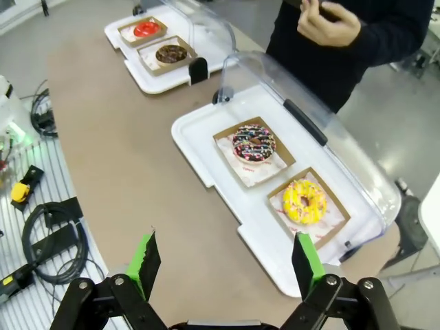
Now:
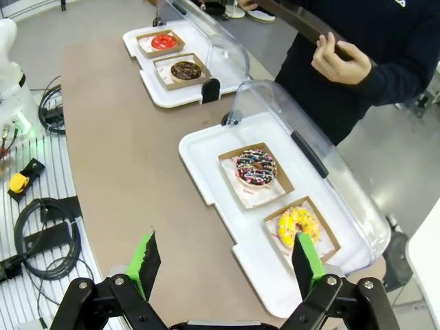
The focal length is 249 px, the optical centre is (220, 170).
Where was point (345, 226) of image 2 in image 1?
[353, 195]
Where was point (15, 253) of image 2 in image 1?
[25, 262]
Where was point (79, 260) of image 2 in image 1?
[88, 260]
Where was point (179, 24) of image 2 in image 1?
[159, 9]
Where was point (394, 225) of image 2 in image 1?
[404, 189]
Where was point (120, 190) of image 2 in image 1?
[117, 184]
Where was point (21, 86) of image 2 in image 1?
[9, 96]
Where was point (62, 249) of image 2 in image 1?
[70, 251]
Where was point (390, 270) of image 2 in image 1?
[404, 235]
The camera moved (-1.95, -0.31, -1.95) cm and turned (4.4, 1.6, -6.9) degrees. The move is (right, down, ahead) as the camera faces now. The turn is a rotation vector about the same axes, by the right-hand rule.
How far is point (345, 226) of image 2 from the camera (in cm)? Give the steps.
In image 1: (353, 195)
Lens distortion: too large to triangulate
Depth ≈ 53.3 cm
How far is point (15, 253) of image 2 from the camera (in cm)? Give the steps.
In image 1: (25, 262)
Lens distortion: too large to triangulate
Depth ≈ 49.9 cm
